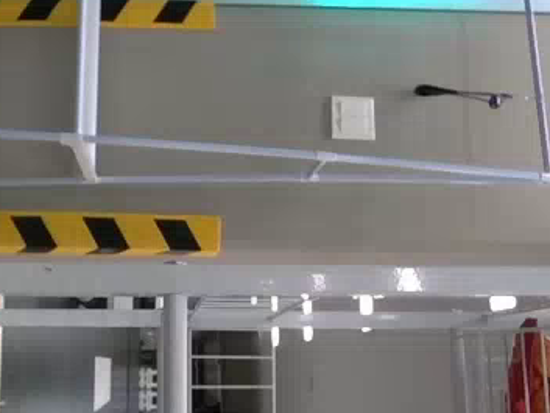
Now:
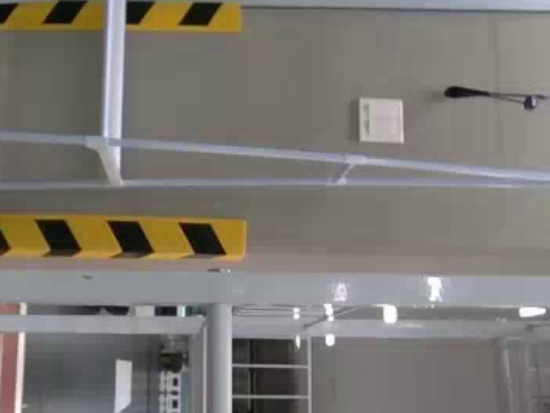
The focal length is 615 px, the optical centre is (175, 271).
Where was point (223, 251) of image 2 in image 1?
[198, 247]
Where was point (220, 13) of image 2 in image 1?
[194, 11]
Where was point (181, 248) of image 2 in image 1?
[157, 244]
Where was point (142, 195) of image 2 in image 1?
[117, 192]
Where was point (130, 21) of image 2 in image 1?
[104, 17]
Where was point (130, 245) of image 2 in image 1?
[105, 241]
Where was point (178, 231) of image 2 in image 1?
[153, 227]
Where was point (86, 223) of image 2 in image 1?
[61, 220]
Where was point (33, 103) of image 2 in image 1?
[8, 100]
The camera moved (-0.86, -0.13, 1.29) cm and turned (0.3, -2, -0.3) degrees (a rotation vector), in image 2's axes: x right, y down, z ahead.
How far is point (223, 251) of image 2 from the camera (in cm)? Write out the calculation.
Match in image 1: (198, 247)
Lens distortion: small
Without the rotation = (198, 247) rotated by (-0.3, 2, 0.3) degrees = (220, 250)
Shift in x = 220 - 223 = -3 px, too small to triangulate
Estimated depth ≈ 158.2 cm
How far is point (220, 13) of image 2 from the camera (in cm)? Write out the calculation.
Match in image 1: (194, 11)
Lens distortion: small
Without the rotation = (194, 11) rotated by (-0.3, 2, 0.3) degrees = (217, 15)
Shift in x = 217 - 220 = -3 px, too small to triangulate
Estimated depth ≈ 169.9 cm
